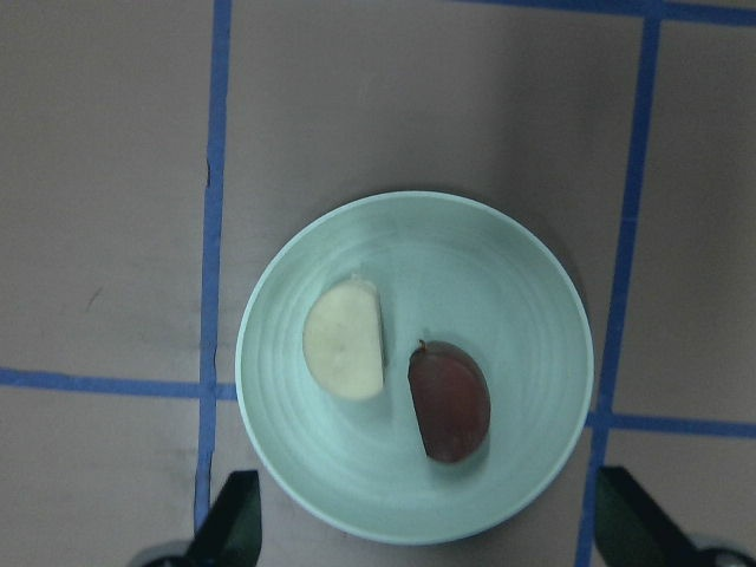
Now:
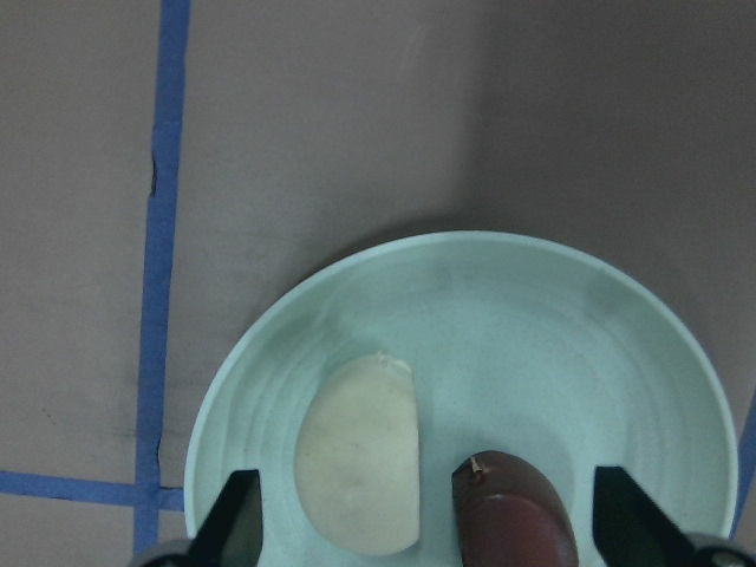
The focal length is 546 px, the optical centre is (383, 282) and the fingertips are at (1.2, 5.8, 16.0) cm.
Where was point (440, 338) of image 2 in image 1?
[395, 268]
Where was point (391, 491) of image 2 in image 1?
[363, 355]
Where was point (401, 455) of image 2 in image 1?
[367, 330]
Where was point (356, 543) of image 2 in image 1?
[343, 391]
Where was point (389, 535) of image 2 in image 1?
[363, 385]
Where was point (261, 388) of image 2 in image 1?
[281, 306]
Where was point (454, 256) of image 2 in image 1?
[396, 210]
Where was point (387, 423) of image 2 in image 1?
[358, 310]
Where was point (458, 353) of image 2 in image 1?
[408, 278]
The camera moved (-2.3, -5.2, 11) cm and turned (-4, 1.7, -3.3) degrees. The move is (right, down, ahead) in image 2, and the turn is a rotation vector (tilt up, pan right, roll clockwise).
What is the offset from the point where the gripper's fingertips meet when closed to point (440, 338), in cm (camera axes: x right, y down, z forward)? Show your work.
In image 1: (395, 268)
Lens distortion: small
With the camera's turn undone = (395, 268) rotated by (4, -1.7, 3.3) degrees = (381, 230)
Shift in y = 230 − 338 = -108 px
Pixels from centre = 230 − 282 = -52 px
Depth = (focal length × move down − pixels from centre × move ahead) / shift = (546 × (-5.2) − (-52) × 11) / (-108) = (-2839.2 − (-572)) / (-108) = -2267.2 / (-108) = 21.0 cm
Right of the camera = (x − centre x) × depth / focal length = (440 − 383) × 21.0 / 546 = 2.2 cm
Down from the camera = (y − centre y) × depth / focal length = (338 − 282) × 21.0 / 546 = 2.2 cm
Offset = (right, down, depth) − fingertips = (2.2, 2.2, 21.0) − (1.2, 5.8, 16.0) = (1.0, -3.6, 5.0) cm
Between the fingers? no
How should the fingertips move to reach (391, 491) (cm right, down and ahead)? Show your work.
In image 1: (363, 355)
Lens distortion: small
With the camera's turn undone = (363, 355) rotated by (4, -1.7, 3.3) degrees = (344, 315)
Shift in y = 315 − 491 = -176 px
Pixels from centre = 315 − 282 = 33 px
Depth = (focal length × move down − pixels from centre × move ahead) / shift = (546 × (-5.2) − 33 × 11) / (-176) = (-2839.2 − 363) / (-176) = -3202.2 / (-176) = 18.2 cm
Right of the camera = (x − centre x) × depth / focal length = (391 − 383) × 18.2 / 546 = 0.3 cm
Down from the camera = (y − centre y) × depth / focal length = (491 − 282) × 18.2 / 546 = 7.0 cm
Offset = (right, down, depth) − fingertips = (0.3, 7.0, 18.2) − (1.2, 5.8, 16.0) = (-0.9, 1.2, 2.2) cm
Between the fingers? no
